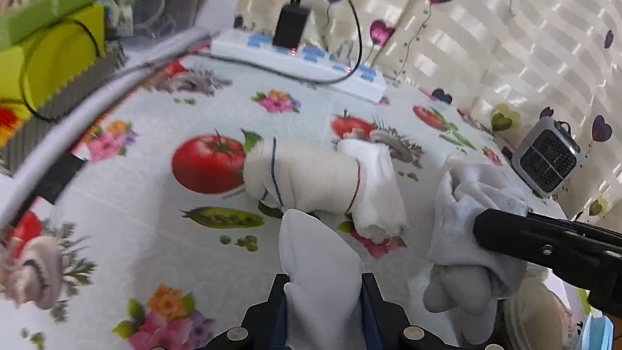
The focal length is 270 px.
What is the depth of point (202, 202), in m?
0.18
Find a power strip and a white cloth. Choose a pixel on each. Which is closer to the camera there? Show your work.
Power strip: pixel (306, 62), depth ≈ 32.9 cm
White cloth: pixel (324, 269), depth ≈ 10.7 cm
Depths: 10.7 < 32.9
Closer: white cloth
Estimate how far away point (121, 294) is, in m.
0.12
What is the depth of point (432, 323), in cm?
17.7
